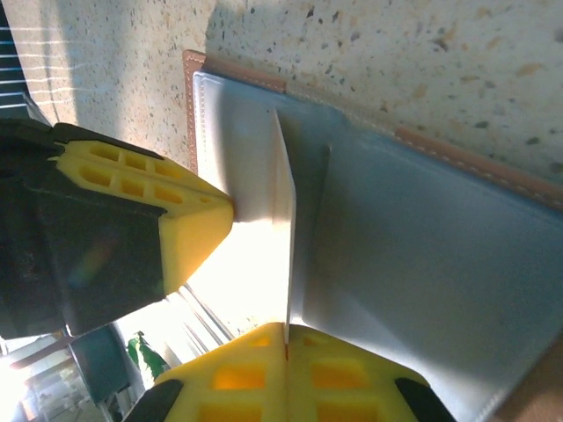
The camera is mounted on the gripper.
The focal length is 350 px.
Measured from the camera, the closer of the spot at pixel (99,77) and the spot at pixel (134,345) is the spot at pixel (99,77).
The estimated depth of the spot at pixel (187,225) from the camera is 0.11 meters.
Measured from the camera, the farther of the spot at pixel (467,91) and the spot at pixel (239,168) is the spot at pixel (239,168).
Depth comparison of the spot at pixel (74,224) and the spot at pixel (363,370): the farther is the spot at pixel (74,224).
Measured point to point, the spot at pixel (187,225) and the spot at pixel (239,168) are 0.04 meters apart.
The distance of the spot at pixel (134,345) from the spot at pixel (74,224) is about 0.32 meters.
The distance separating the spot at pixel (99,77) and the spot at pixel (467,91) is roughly 0.25 meters.
